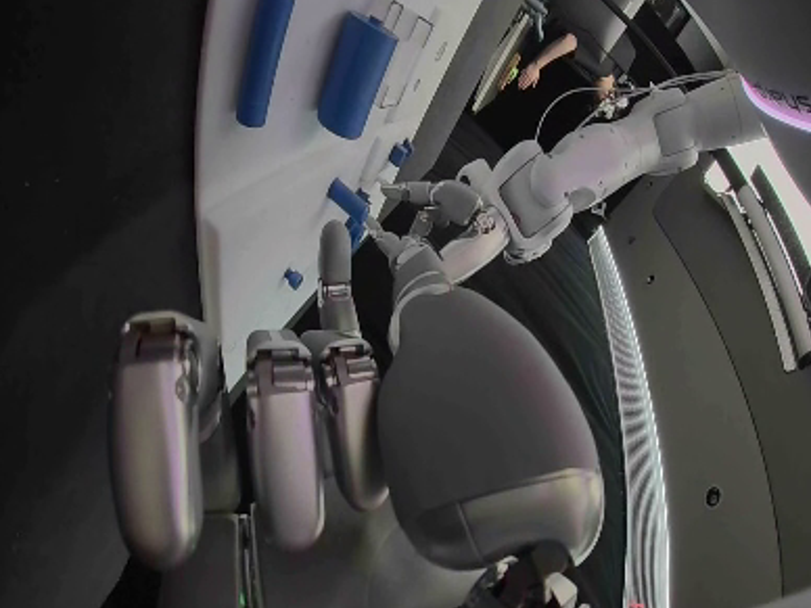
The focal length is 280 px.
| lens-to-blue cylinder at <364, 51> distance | 5.2 inches |
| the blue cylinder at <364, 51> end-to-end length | 2.3 inches |
